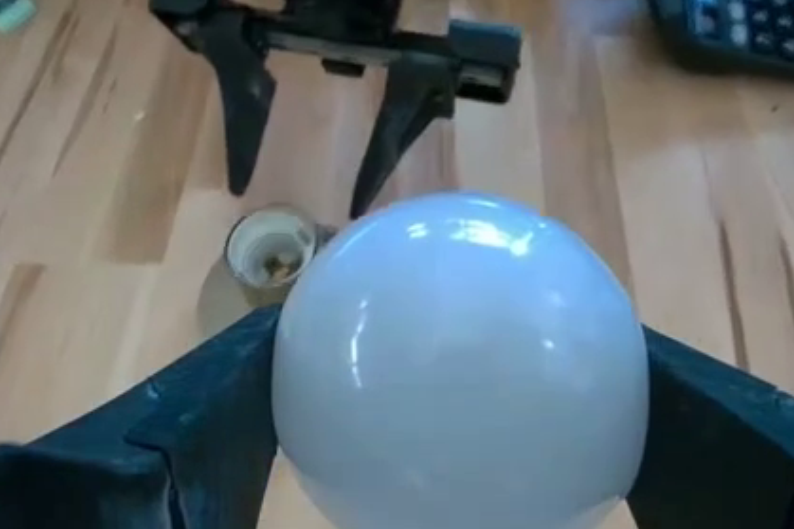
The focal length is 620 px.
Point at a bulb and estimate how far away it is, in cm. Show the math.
Position in the image: (461, 363)
Edges: (273, 379), (647, 379)
Size in pixels = 647 - 273 = 374 px
True size ≈ 5.2 cm
Distance from the camera = focal length × true size / size in pixels = 620 × 5.2 / 374 = 8.6 cm
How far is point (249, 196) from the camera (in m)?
0.38
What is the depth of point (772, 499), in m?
0.06
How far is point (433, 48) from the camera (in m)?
0.28
